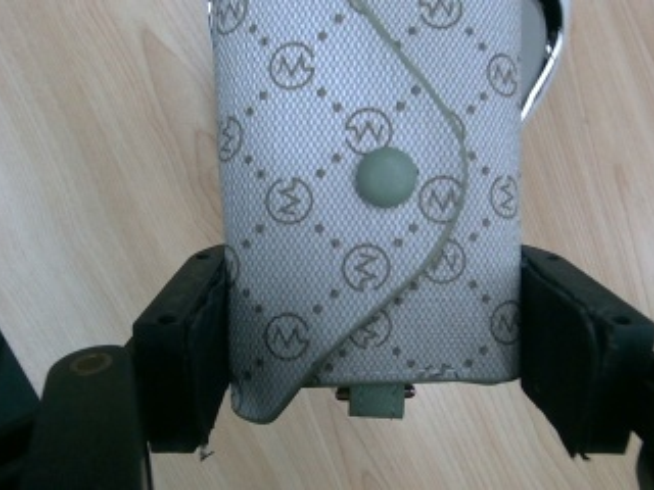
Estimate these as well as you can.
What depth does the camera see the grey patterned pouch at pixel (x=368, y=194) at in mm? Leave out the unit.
70
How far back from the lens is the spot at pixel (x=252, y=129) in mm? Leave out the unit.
71
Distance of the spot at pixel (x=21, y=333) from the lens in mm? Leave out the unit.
224
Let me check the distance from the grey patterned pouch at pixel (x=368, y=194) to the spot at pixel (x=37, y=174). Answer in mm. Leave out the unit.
214
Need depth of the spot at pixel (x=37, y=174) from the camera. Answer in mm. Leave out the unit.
221
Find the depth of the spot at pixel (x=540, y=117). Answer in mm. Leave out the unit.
262
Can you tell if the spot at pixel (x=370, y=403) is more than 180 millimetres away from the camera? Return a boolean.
False
